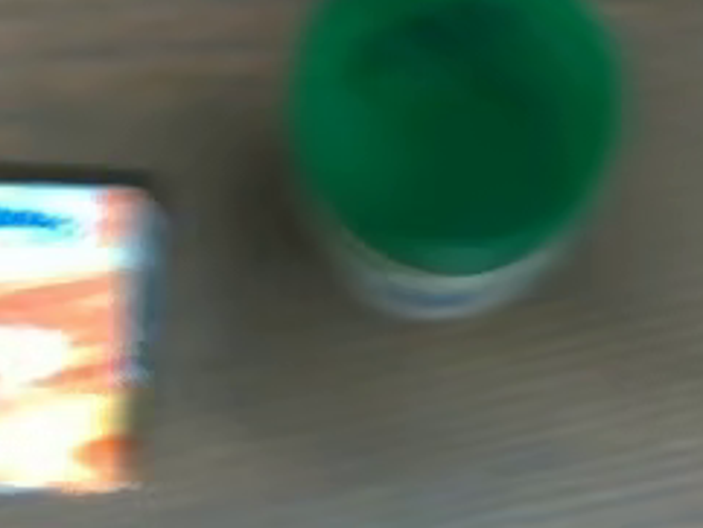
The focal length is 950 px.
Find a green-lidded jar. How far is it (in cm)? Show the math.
Location: (456, 74)
Edges: (290, 126), (619, 126)
Size in the image = 619 - 290 = 329 px
Physical size: about 6.4 cm
Depth = focal length * physical size / size in the image = 950 * 6.4 / 329 = 18.5 cm
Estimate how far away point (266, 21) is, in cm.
27.5
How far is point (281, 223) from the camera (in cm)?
26.2
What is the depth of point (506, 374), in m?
0.26
